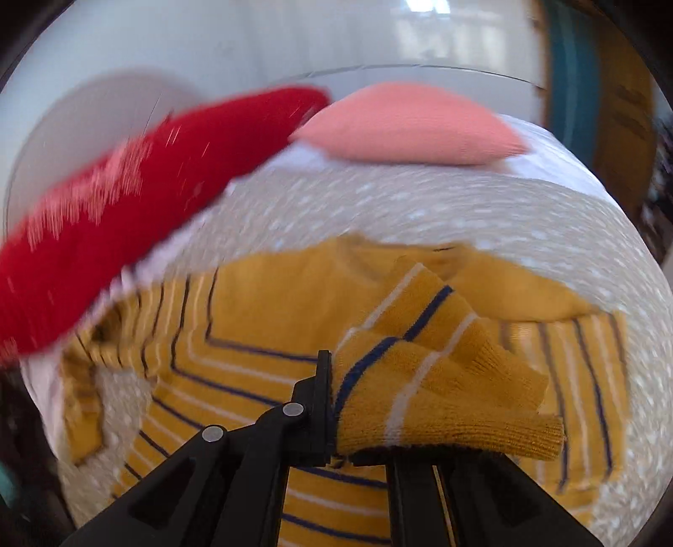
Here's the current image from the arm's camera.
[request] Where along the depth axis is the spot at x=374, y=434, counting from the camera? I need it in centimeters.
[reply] approximately 7 cm
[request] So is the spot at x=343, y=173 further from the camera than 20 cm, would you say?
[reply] yep
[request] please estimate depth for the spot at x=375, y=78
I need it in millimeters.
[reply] approximately 1357 mm
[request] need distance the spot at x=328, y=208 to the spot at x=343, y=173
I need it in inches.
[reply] approximately 4 in
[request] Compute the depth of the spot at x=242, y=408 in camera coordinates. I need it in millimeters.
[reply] approximately 162 mm
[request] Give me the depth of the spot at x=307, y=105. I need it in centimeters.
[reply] approximately 76 cm
